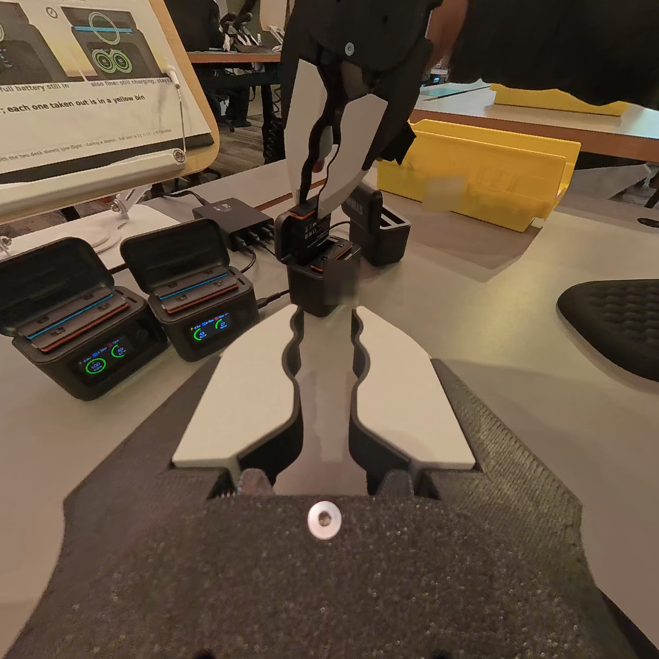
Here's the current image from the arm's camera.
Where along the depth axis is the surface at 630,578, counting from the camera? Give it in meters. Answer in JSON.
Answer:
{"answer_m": 0.146}
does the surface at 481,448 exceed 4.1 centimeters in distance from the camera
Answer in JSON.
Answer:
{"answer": true}
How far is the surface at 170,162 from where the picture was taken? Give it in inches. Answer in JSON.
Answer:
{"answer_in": 11.2}
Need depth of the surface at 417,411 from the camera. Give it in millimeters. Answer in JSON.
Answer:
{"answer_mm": 75}
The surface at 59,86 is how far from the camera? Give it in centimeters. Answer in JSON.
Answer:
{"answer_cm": 23.5}
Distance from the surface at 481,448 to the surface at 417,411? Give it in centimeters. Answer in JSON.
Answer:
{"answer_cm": 1.6}
